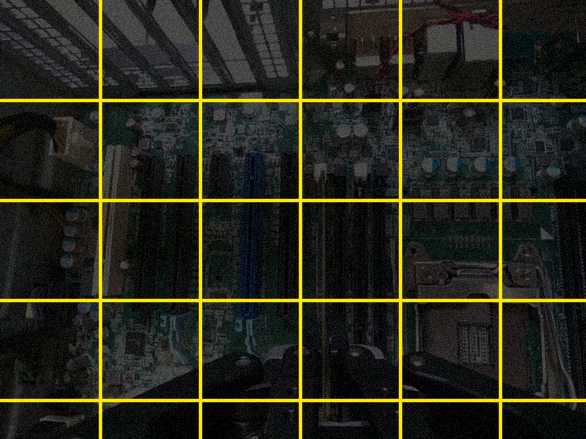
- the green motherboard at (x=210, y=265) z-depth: 20.5 cm
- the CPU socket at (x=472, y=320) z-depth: 18.0 cm
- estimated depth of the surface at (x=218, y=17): 15.8 cm
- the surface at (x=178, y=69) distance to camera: 19.9 cm
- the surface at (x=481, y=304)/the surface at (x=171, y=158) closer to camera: the surface at (x=481, y=304)
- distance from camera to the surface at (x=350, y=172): 20.2 cm
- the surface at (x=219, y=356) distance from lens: 19.6 cm
